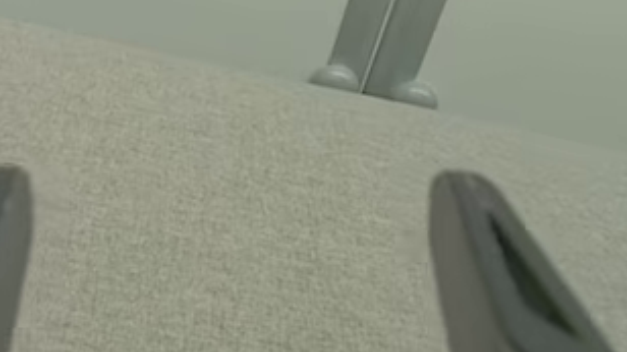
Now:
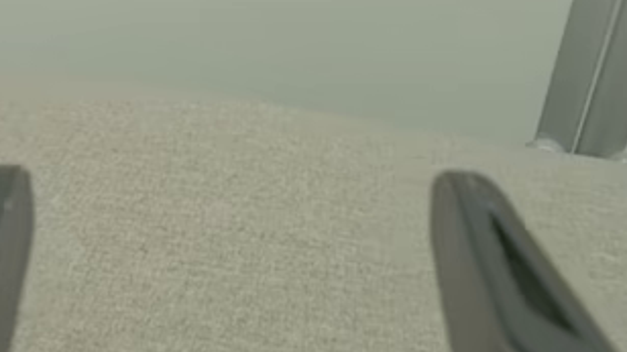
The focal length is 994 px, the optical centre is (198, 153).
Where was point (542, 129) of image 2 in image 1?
[335, 55]
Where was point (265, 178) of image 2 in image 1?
[14, 118]
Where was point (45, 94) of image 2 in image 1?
out of view
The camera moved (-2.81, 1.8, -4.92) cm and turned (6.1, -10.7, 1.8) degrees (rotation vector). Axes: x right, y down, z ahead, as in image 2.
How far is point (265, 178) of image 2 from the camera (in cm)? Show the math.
In image 1: (14, 118)
Lens distortion: small
With the camera's turn undone = (14, 118) rotated by (-6.1, 10.7, -1.8) degrees = (202, 227)
Parallax in x = 202 - 265 = -63 px
Pixels from centre = 202 - 198 = 4 px
Depth = (focal length × move right - pixels from centre × move ahead) / parallax = (994 × (-2.81) - 4 × (-4.92)) / (-63) = (-2793.14 - (-19.68)) / (-63) = -2773.46 / (-63) = 44.0 cm
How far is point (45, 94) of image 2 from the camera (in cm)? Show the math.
In image 1: out of view, so can't triangulate
Depth by eye ≈ 51.0 cm
